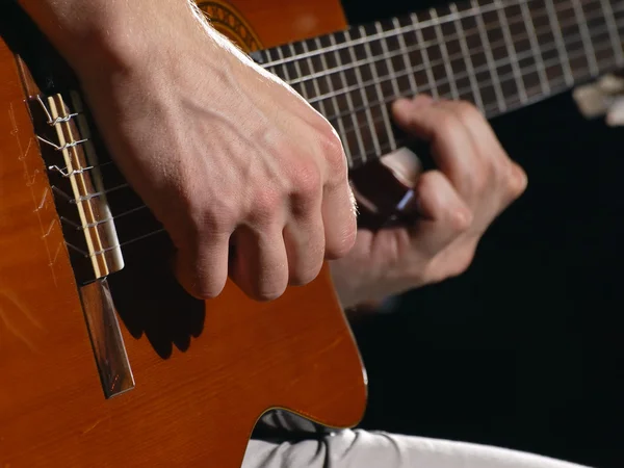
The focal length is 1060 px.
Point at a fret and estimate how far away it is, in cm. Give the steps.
Location: (349, 102)
Edge pixels: (331, 34), (365, 161)
Apparent span = sqrt((365 - 331)^2 + (161 - 34)^2) = 131 px
Actual span: about 6.6 cm
Distance from the camera = focal length * actual span / apparent span = 1060 * 6.6 / 131 = 53.4 cm
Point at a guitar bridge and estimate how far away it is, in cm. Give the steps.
Location: (78, 190)
Edge pixels: (55, 95), (101, 278)
Apparent span = sqrt((101 - 55)^2 + (278 - 95)^2) = 189 px
Actual span: about 7.5 cm
Distance from the camera = focal length * actual span / apparent span = 1060 * 7.5 / 189 = 42.1 cm
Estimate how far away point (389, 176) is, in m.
0.569
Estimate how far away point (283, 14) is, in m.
0.512
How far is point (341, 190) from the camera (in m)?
0.440
